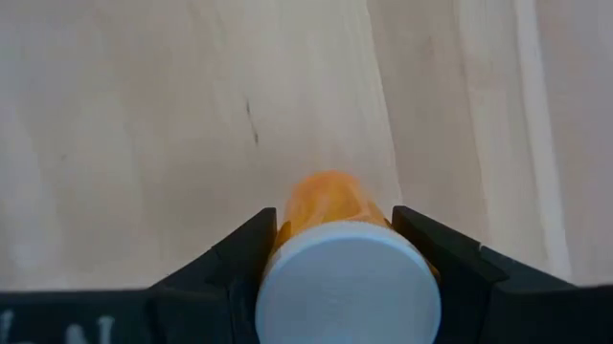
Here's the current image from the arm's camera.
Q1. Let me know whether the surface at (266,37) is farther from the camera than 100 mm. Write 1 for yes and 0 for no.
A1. 1

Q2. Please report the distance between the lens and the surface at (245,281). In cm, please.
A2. 6.8 cm

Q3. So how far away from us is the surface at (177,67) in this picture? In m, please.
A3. 0.167 m

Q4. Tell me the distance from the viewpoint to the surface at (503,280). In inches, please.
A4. 2.4 in

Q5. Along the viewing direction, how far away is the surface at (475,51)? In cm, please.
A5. 17.6 cm

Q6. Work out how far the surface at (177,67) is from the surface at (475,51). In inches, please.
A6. 6.6 in

